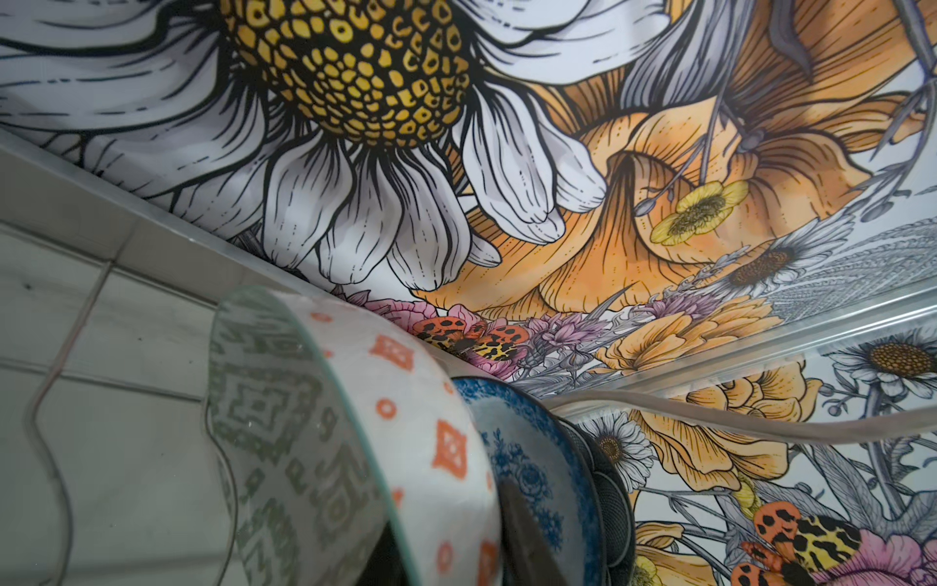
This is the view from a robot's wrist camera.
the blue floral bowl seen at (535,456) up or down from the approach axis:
down
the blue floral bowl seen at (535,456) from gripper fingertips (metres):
0.084
